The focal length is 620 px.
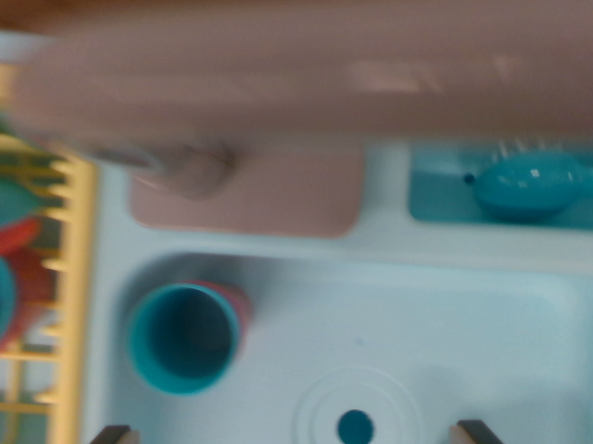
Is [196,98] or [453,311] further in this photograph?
[453,311]

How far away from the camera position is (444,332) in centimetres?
29.5

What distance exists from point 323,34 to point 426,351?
0.255m

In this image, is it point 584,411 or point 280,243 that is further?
point 584,411

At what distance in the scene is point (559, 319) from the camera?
0.955 ft

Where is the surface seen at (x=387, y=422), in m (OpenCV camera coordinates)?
(0.043, 0.095, 0.297)

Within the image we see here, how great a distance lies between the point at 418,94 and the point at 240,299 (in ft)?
0.734

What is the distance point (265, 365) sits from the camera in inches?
11.76

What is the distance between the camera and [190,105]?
0.070 meters

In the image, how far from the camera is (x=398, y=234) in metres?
0.232

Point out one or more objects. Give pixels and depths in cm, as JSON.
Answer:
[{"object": "teal scrubber", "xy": [528, 182], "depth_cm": 23.7}, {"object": "yellow dish rack", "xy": [68, 279], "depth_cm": 23.3}, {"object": "pale blue sink", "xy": [477, 321], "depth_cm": 29.4}, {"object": "round drain", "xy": [354, 428], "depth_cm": 29.9}, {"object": "pink faucet", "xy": [314, 71], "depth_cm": 6.2}]

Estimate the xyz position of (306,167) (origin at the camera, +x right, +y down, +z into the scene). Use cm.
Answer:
(0.3, -1.9, 21.8)

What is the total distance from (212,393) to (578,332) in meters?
0.172

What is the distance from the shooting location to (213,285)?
253 mm

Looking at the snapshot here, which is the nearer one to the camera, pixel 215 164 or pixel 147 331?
pixel 215 164

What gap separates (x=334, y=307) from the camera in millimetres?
297

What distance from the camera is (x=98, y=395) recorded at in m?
0.239

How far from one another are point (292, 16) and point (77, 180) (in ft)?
0.616
